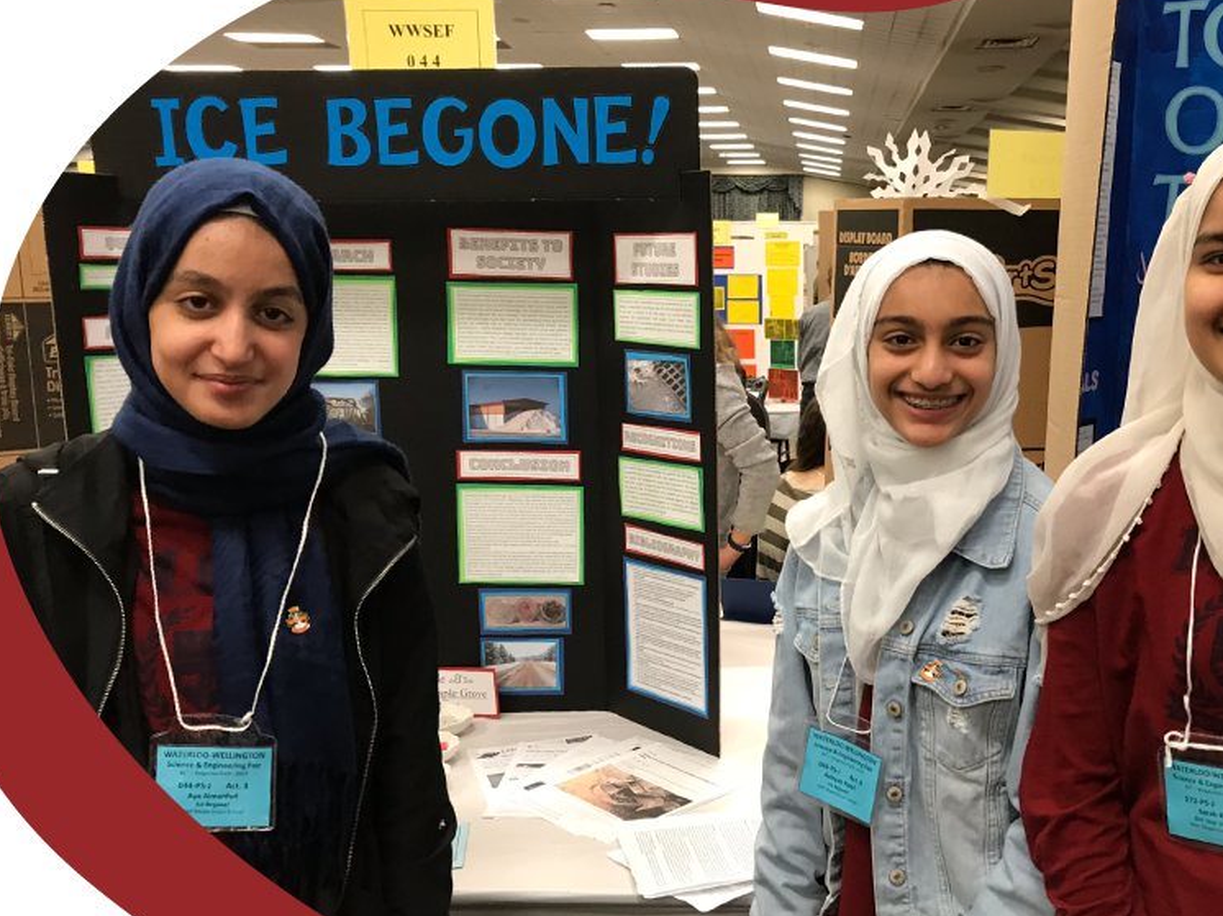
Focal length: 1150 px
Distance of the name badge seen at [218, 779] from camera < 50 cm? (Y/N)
N
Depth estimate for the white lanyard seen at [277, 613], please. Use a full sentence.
In camera coordinates, the white lanyard seen at [277, 613] has a depth of 98.5 cm.
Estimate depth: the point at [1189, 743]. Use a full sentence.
Looking through the camera, the point at [1189, 743] is about 86.9 cm away.
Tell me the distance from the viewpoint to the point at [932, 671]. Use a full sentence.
Relative to the camera, the point at [932, 671] sits at a depth of 104.0 cm.
